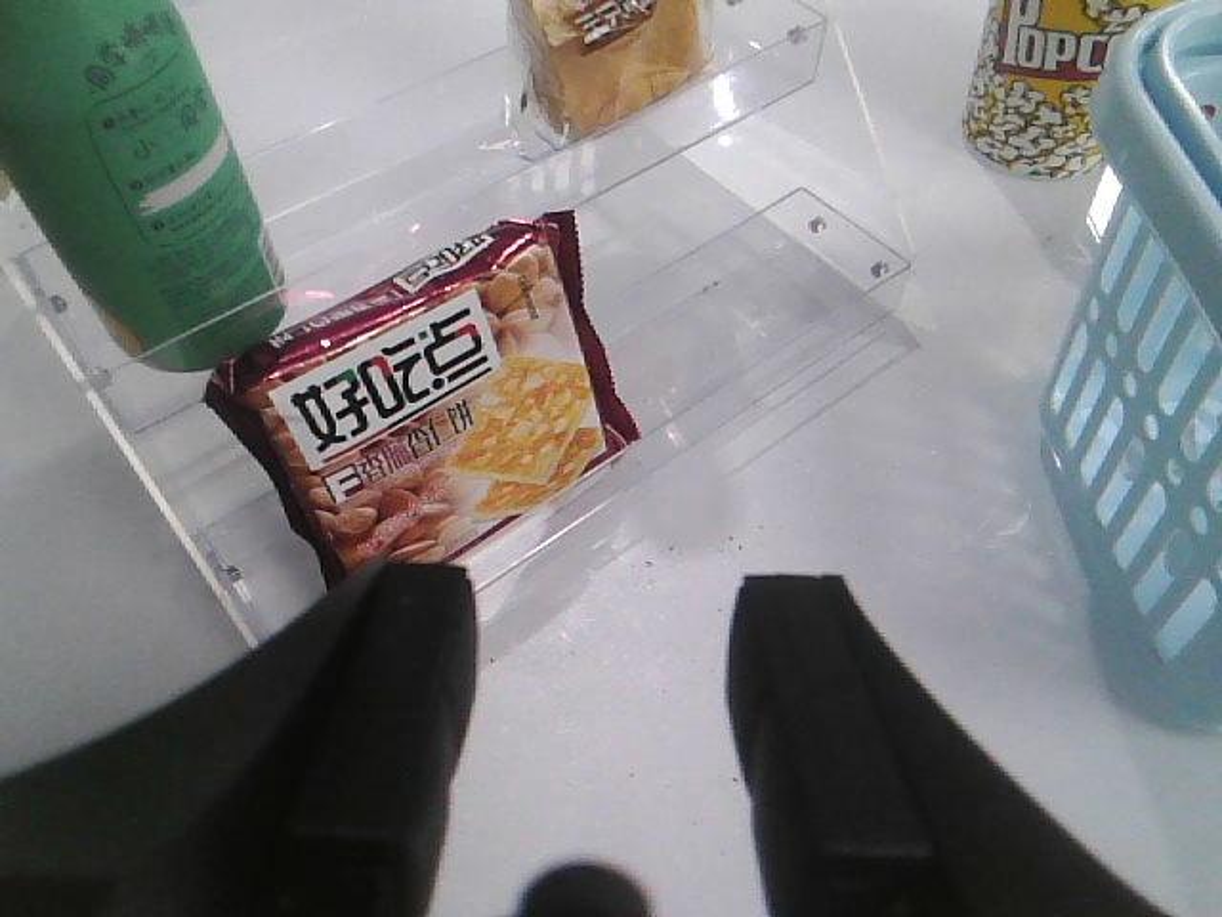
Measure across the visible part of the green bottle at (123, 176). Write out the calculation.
True size ≈ 6.3 cm
Edge pixels: (31, 214), (228, 135)
Size in the image = √((228 − 31)² + (214 − 135)²) = 212 px
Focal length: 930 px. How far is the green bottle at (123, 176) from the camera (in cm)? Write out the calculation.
Depth = focal length × true size ÷ size in the image = 930 × 6.3 ÷ 212 = 27.6 cm
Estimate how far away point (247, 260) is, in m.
0.325
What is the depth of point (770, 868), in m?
0.088
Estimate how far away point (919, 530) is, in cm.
41.0
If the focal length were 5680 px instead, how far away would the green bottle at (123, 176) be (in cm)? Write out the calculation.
Depth = focal length × true size ÷ size in the image = 5680 × 6.3 ÷ 212 = 168.8 cm
